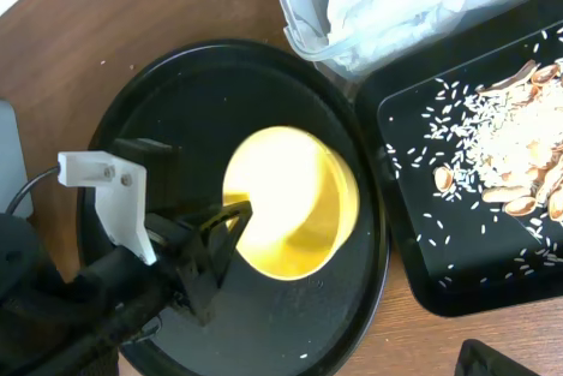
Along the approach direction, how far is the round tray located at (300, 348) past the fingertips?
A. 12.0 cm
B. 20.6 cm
B
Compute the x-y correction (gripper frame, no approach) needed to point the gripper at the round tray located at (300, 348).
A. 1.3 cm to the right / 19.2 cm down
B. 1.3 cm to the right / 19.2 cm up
A
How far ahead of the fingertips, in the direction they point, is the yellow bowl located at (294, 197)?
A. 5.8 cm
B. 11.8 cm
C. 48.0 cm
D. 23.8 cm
D
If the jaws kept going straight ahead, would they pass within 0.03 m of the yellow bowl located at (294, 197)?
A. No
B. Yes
A
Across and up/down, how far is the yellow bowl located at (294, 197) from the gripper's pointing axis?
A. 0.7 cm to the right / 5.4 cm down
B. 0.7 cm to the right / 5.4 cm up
A
